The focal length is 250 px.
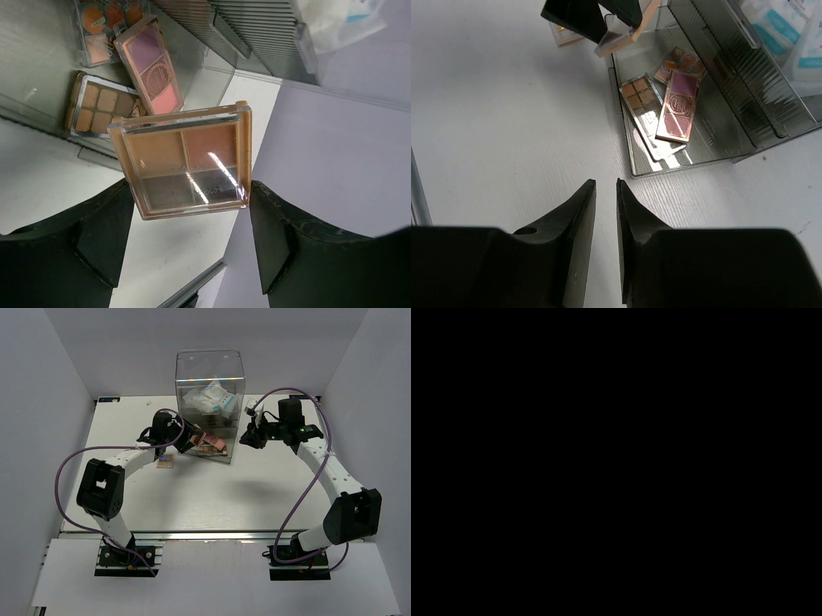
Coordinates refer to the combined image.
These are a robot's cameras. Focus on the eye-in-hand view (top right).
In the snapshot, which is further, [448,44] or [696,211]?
[448,44]

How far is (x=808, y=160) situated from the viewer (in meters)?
0.366

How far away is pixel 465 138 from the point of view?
38.3cm

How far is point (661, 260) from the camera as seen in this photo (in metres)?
0.032

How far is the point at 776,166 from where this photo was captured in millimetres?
366

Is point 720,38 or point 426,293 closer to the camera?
point 426,293

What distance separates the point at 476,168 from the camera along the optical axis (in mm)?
372

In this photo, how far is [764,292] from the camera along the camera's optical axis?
0.096 feet

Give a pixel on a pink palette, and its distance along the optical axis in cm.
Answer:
(677, 105), 35.9 cm

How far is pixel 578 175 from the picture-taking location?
36.8 cm

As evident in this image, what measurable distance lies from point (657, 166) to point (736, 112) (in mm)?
126

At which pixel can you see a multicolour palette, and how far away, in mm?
(681, 63), 385 mm

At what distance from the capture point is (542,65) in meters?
0.406

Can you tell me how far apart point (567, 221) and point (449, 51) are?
1.531 ft

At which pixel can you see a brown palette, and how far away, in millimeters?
[641, 96], 380 millimeters

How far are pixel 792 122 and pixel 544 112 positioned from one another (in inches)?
12.62

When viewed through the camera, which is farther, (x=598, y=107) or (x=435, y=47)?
(x=435, y=47)

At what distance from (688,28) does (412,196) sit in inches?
18.00

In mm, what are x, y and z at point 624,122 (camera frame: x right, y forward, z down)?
(12, 383, -54)

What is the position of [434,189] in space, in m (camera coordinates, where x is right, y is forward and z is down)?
(-0.269, 0.366, 0.047)
